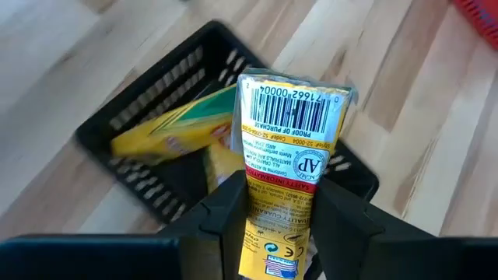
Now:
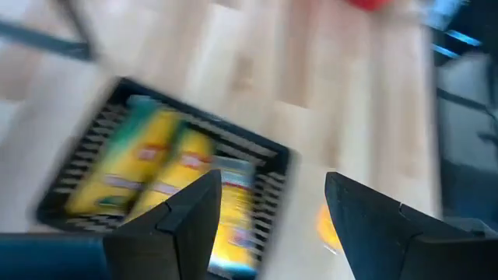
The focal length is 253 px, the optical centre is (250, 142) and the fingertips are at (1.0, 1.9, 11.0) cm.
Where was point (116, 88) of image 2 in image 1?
[208, 29]
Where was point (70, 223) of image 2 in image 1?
[115, 166]
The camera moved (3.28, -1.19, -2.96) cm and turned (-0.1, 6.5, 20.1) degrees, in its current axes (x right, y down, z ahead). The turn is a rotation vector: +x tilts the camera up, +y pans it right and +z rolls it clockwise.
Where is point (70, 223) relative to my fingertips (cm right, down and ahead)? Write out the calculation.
In image 1: (115, 166)
Lens distortion: small, but there's too little parallax to triangulate reliably
Depth ≈ 15.8 cm
Right of the camera ≈ -11.4 cm
Down from the camera ≈ 5.2 cm
From the fingertips = (right, down, depth) − fingertips = (-11.4, 5.2, 15.8) − (1.0, 1.9, 11.0) = (-12.4, 3.3, 4.8) cm
Between the fingers? no
